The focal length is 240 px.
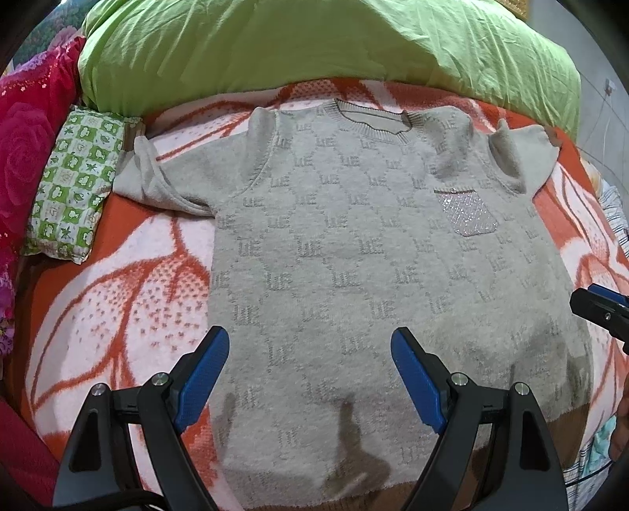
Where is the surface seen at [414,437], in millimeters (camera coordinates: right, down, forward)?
(85, 141, 145)

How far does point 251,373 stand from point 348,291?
11.7cm

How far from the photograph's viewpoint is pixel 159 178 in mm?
311

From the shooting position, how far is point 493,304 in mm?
202

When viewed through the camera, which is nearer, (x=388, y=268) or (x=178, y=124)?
(x=388, y=268)

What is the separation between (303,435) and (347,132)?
40.1cm

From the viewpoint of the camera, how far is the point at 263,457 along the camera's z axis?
0.145 meters

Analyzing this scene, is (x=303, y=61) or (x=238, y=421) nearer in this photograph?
(x=238, y=421)

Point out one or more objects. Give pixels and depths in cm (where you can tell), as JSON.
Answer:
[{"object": "rumpled green quilt", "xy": [315, 43]}, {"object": "green checked pillow", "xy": [75, 185]}, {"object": "sparkly chest pocket", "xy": [466, 214], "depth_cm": 27.5}, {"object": "small grey knit sweater", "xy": [354, 252], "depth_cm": 24.7}]

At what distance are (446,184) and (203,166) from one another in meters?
0.378

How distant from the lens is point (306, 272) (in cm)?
23.7

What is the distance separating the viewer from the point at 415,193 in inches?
11.77

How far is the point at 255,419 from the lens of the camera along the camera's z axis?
165 millimetres

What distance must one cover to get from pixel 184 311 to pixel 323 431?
18.0 cm

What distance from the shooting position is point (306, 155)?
0.332 meters

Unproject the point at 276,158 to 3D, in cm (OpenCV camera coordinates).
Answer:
(-4.8, -15.4, 33.0)

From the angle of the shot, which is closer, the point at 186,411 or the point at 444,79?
the point at 186,411

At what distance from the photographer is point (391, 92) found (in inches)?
15.74
